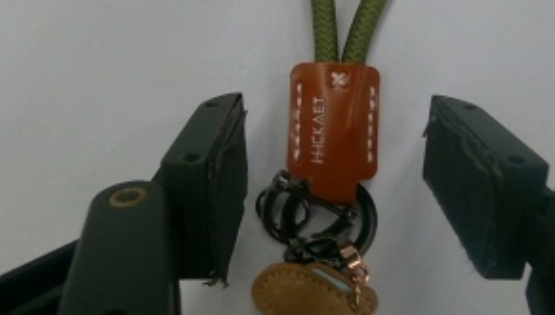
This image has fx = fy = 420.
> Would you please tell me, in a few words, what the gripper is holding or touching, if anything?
Nothing, its jaws are open.
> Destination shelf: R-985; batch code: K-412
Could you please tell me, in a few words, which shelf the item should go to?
Shelf R-985
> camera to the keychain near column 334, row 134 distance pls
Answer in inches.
4.5
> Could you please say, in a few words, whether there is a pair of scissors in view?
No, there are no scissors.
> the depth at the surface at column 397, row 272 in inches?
5.0
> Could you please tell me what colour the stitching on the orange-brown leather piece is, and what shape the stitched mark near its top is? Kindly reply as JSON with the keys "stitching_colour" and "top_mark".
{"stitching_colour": "white", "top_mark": "X"}
